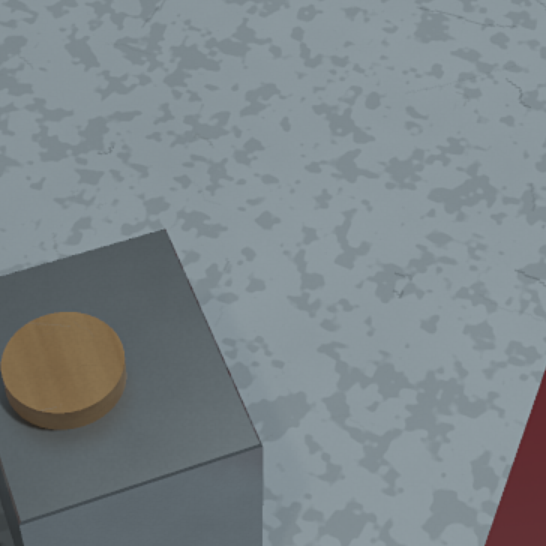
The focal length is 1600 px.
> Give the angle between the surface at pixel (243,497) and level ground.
90 deg
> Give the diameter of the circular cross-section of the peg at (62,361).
1.0 inches
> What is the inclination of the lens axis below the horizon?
52 deg
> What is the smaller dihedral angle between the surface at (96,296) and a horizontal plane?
0 deg
